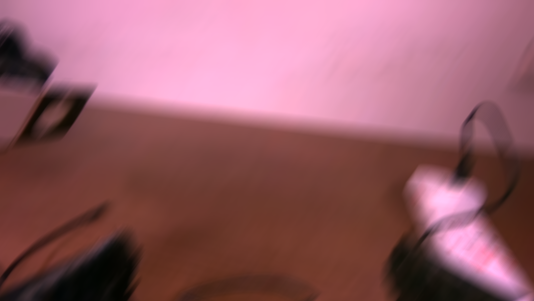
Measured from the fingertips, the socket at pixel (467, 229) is 32.5 cm away.
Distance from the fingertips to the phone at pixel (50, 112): 32.1 cm.
